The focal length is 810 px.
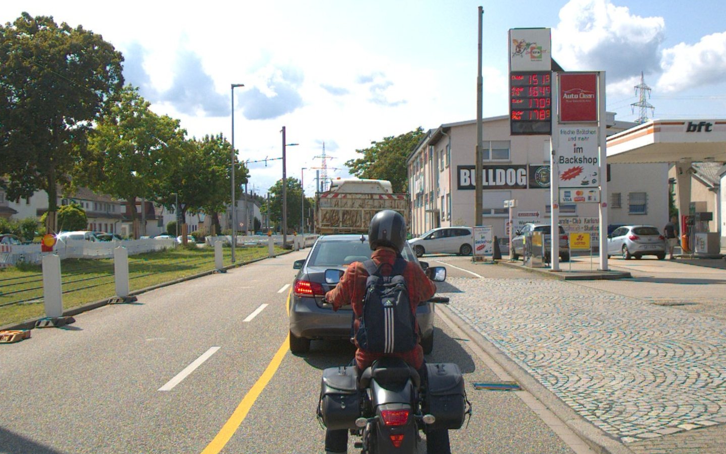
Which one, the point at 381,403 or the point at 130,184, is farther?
the point at 130,184

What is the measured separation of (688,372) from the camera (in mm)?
8420

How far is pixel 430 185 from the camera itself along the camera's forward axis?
63.8 meters

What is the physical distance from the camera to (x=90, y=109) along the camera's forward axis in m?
42.2

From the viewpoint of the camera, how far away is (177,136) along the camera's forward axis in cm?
5929

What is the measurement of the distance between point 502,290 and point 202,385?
12.7 m

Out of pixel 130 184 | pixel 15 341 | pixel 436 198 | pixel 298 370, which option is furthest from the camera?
pixel 436 198

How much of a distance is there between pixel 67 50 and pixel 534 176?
27257 mm

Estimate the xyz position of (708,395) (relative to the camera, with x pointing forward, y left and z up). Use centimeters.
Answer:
(729, -312, -145)

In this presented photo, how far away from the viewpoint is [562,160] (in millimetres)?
25578

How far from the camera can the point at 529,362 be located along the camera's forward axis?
31.1 ft

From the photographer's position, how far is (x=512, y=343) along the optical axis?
36.2 ft

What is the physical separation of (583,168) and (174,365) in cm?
1891

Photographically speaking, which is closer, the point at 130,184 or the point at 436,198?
the point at 130,184

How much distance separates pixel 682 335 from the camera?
1088 cm

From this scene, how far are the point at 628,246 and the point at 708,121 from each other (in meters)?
8.57

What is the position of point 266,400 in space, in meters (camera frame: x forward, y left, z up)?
(7.50, 0.89, -1.52)

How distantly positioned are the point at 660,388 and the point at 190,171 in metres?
67.0

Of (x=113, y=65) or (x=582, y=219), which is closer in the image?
(x=113, y=65)

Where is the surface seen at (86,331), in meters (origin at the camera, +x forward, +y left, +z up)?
(13.38, 4.52, -1.63)

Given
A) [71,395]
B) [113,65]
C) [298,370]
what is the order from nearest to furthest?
1. [71,395]
2. [298,370]
3. [113,65]

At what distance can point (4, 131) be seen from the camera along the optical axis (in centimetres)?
3844

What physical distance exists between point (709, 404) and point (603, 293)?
1099 centimetres
